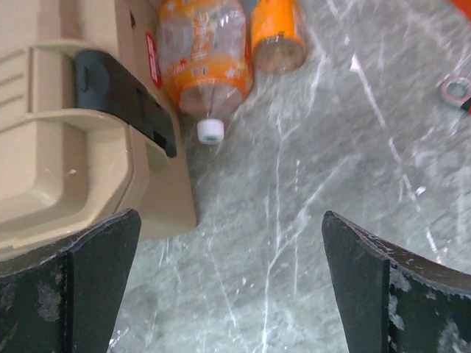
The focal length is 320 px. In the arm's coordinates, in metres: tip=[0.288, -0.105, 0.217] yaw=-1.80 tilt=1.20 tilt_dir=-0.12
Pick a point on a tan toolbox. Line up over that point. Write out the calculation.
Tan toolbox: pixel (45, 163)
Where the gripper would land: (287, 250)
Error right in the image ~ -0.113 m
Error up in the image ~ 0.033 m
Image right, in the arm's axes = (cos(yaw), sin(yaw)) = (cos(-1.80), sin(-1.80)) = (-0.227, -0.974)
Image up, in the arm's axes = (-sin(yaw), cos(yaw)) = (0.974, -0.227)
Move = error right * image right + error up * image up = -0.113 * (-0.227, -0.974) + 0.033 * (0.974, -0.227) = (0.058, 0.103) m
Target = tip + move = (0.288, -0.105) + (0.058, 0.103) = (0.346, -0.002) m
Distance to move = sqrt(0.058**2 + 0.103**2) = 0.118 m
Lined up already (within 0.02 m)? 0.118 >= 0.02, so no
